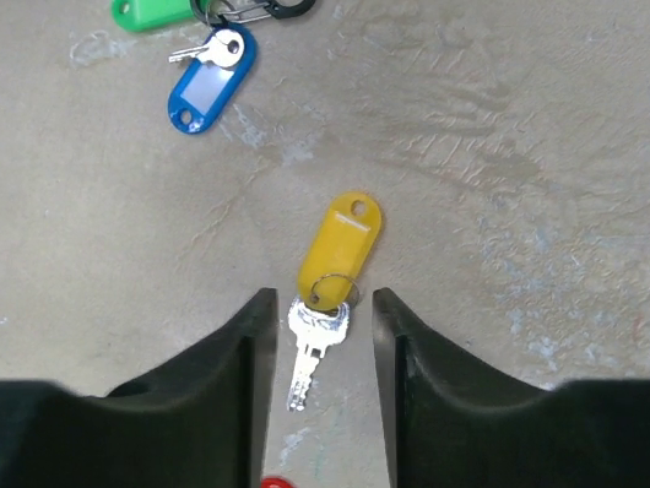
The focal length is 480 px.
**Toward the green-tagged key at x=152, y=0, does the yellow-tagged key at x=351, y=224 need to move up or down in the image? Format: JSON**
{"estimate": "up"}

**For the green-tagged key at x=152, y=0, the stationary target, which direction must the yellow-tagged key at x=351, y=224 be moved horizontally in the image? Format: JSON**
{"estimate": "left"}

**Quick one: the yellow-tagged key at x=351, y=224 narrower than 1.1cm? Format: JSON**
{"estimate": false}

